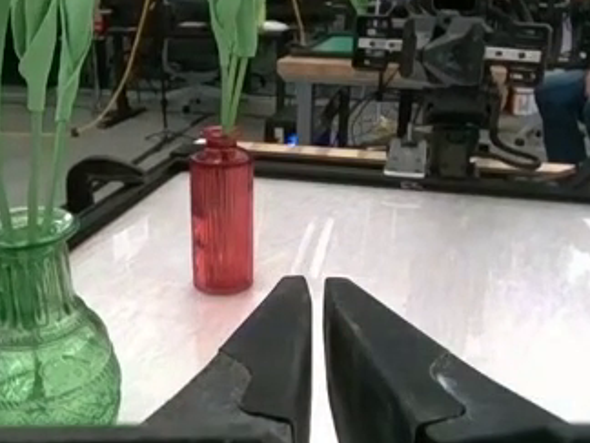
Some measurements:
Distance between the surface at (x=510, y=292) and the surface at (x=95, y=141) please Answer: 3.878m
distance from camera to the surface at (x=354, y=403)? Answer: 0.082m
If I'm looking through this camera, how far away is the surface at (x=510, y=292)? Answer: 0.505m
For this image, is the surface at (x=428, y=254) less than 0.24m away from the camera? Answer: Nope
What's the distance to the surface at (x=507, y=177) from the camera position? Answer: 0.767m
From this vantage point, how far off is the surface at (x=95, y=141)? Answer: 3.999m
